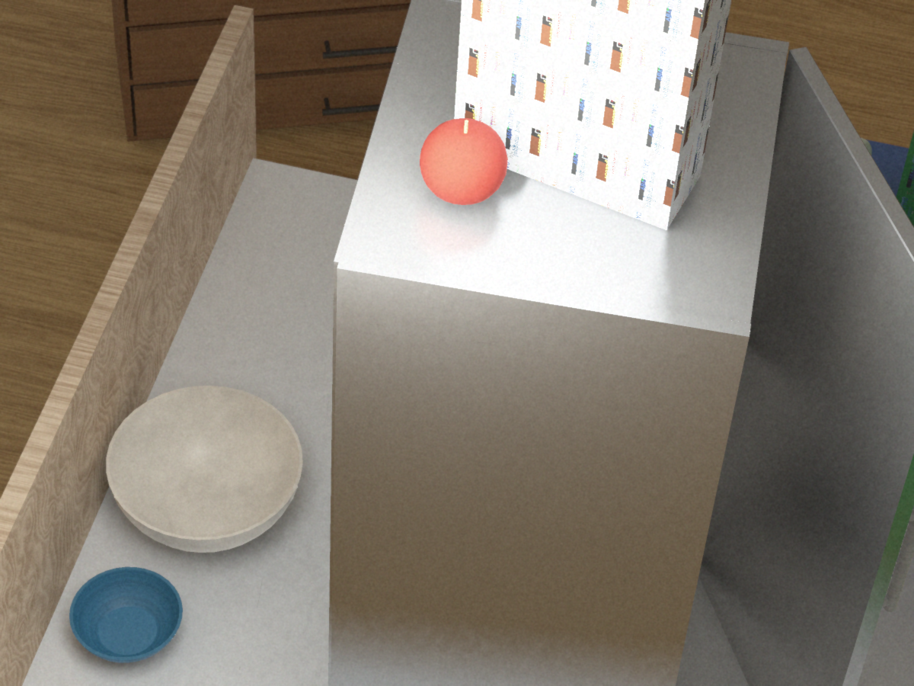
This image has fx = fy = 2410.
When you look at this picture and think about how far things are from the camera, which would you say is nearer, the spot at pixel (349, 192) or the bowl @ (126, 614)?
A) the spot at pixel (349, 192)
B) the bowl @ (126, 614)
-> B
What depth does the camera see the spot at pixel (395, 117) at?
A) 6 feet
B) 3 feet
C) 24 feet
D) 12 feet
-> A
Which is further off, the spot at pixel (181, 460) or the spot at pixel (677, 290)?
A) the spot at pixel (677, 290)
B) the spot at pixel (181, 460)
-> B
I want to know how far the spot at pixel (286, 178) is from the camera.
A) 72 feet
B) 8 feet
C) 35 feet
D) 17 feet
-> B
